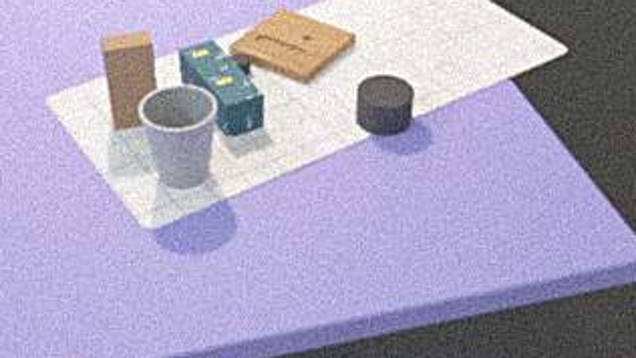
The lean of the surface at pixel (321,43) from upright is 90°.
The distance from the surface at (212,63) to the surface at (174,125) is 4.3 inches.
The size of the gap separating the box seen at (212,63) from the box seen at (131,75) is 1.7 inches.
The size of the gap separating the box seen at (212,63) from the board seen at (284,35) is 1.4 inches.
